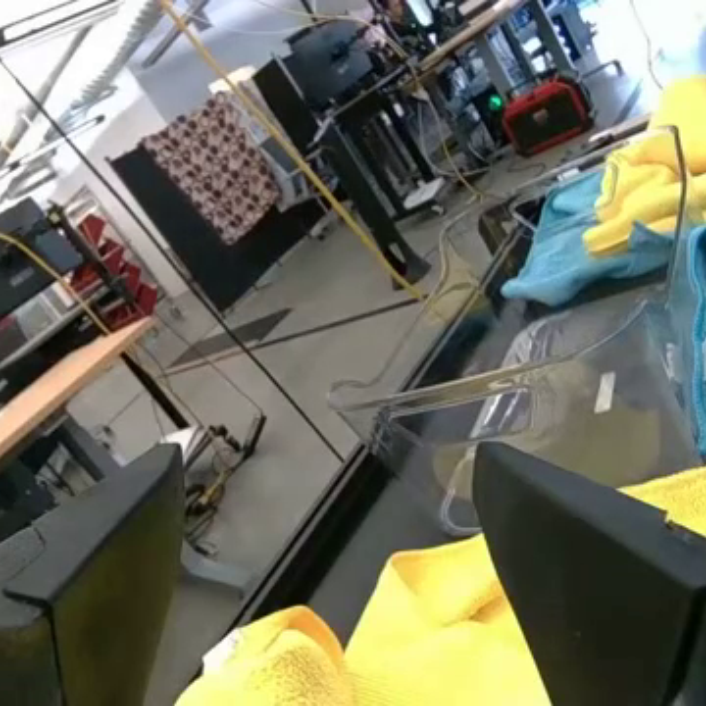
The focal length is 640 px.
1. How far apart sideways are the gripper tips and the bright yellow microfiber towel at column 436, row 648, and in what direction?
right 50 millimeters
2. how far ahead along the gripper direction is the bright yellow microfiber towel at column 436, row 648
104 millimeters
3. Please report the up or down distance, in the wrist camera image, between the gripper's pointing line and the bright yellow microfiber towel at column 436, row 648.
down 141 millimeters
